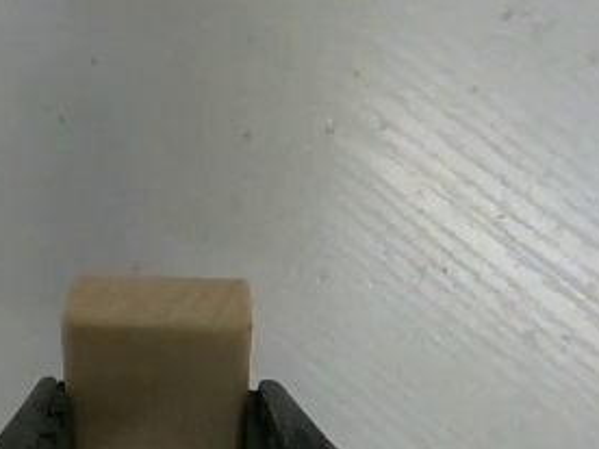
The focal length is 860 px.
Looking at pixel <285, 235> and pixel <103, 408>, the one further back is pixel <285, 235>.
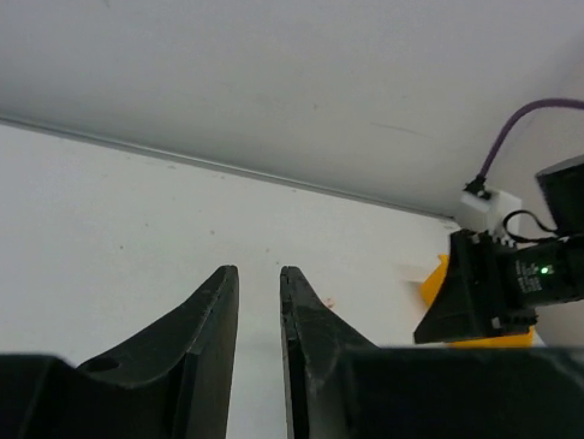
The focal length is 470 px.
Looking at pixel <529, 95> and pixel <510, 333>, the one further back is pixel <529, 95>.
